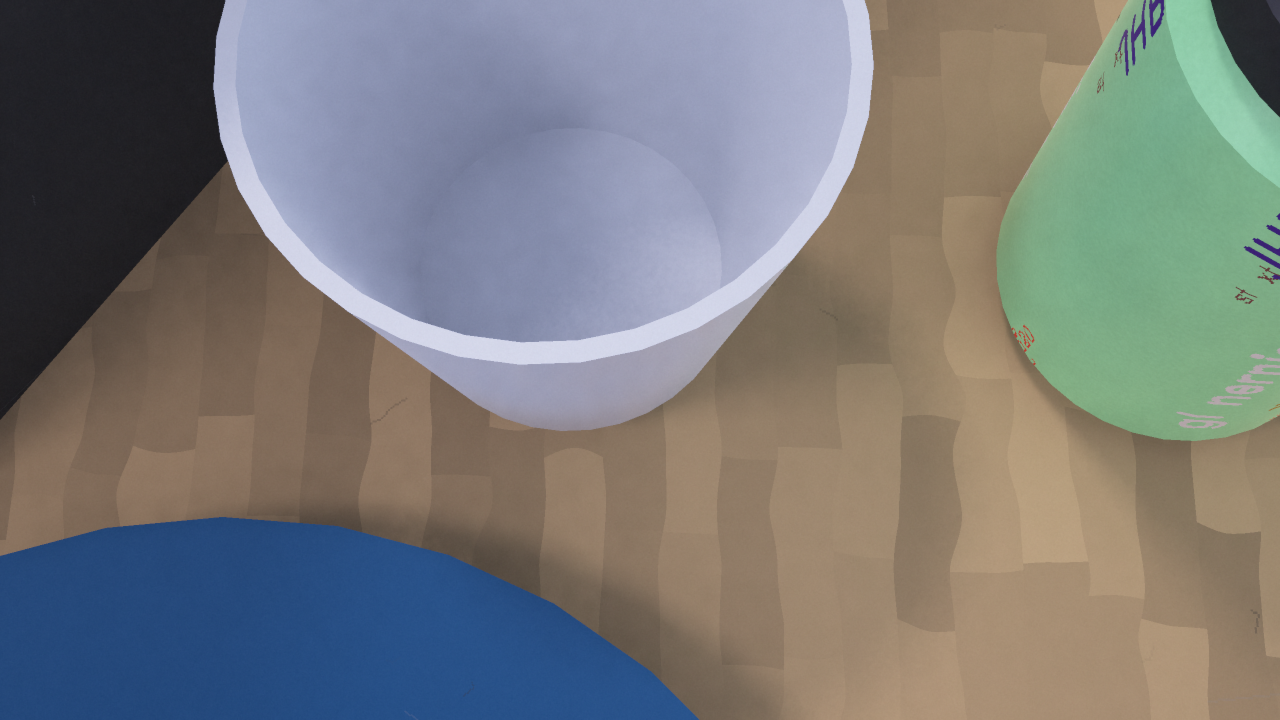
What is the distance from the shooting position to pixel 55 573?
239mm

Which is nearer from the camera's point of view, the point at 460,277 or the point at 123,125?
the point at 123,125

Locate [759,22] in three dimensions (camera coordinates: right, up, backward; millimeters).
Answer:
(19, 54, -230)

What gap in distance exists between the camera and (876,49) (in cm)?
29.4

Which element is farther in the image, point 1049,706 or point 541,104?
point 541,104

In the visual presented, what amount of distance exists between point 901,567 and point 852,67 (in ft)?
0.335

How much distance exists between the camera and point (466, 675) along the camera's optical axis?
239mm

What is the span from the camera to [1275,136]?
17.6cm

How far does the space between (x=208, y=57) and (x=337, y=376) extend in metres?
0.062

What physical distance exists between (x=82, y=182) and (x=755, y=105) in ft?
0.382

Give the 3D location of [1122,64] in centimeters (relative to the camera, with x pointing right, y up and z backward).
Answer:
(6.7, 4.1, -20.2)

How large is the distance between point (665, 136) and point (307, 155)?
3.11 inches

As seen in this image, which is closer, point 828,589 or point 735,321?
point 735,321

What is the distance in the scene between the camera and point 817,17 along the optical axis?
0.695ft

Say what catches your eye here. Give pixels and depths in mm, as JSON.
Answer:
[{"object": "cup", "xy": [544, 176], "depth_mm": 281}]

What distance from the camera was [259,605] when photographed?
9.51 inches

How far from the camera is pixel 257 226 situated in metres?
0.283

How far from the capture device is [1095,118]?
0.701 feet
